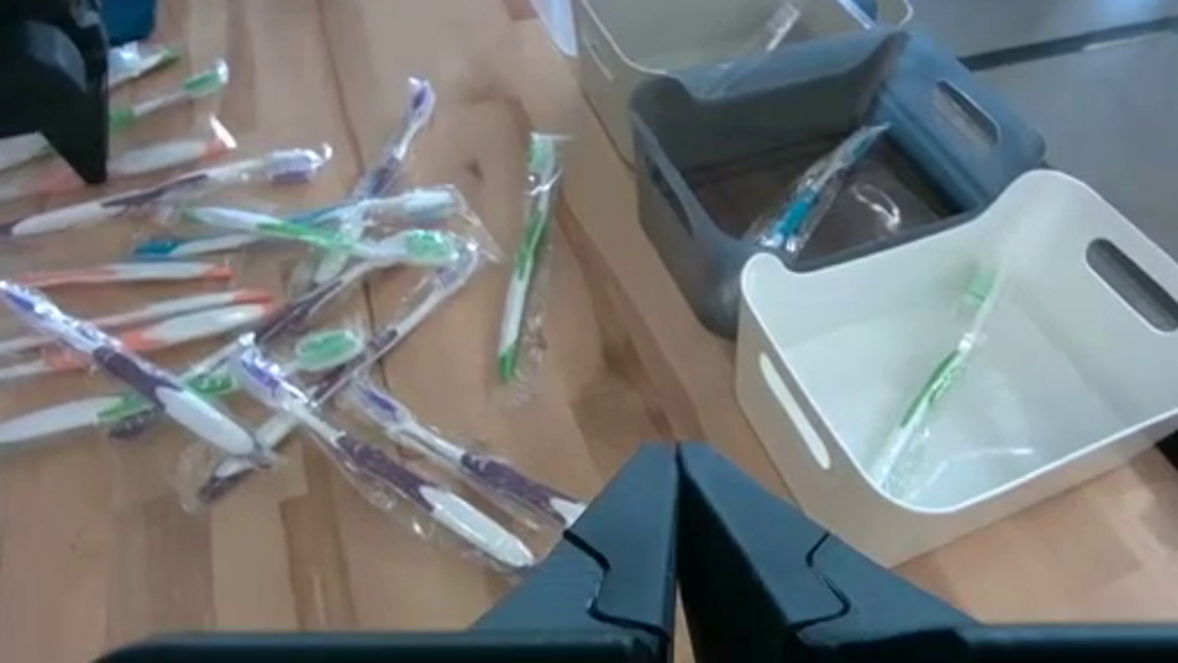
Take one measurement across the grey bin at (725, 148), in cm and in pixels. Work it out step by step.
Physical size: about 20.6 cm
Edges: (647, 230), (966, 71)
Apparent size = sqrt((966 - 647)^2 + (230 - 71)^2) = 356 px
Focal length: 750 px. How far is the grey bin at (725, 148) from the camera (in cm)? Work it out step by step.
Distance from the camera = focal length * physical size / apparent size = 750 * 20.6 / 356 = 43.4 cm
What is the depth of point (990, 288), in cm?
40.8
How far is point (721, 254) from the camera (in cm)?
35.8
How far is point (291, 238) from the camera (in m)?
0.435
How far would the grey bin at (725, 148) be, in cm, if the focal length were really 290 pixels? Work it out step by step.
Distance from the camera = focal length * physical size / apparent size = 290 * 20.6 / 356 = 16.8 cm
